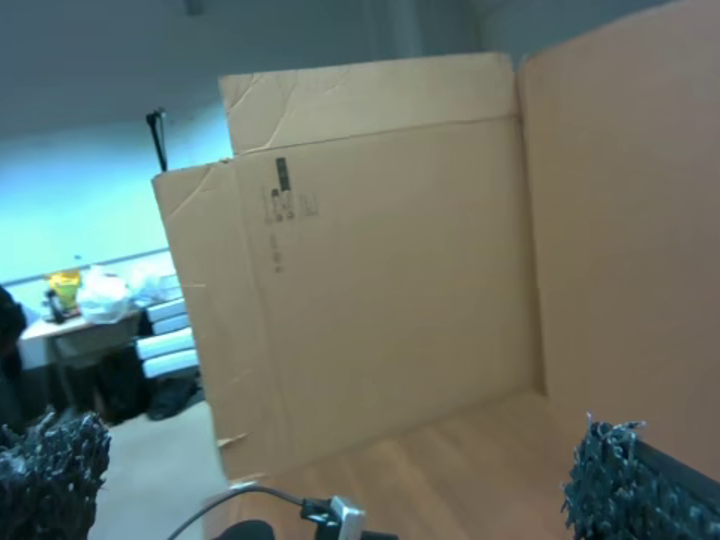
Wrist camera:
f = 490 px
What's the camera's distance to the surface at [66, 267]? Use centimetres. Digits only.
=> 417.4
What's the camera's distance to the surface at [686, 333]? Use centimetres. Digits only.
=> 76.2
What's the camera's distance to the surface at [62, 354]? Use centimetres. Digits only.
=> 412.5
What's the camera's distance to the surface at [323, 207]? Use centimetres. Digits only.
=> 105.7
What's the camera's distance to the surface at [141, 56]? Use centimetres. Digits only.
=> 407.3
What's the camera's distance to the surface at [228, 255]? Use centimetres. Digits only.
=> 100.9
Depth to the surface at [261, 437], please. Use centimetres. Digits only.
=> 106.6
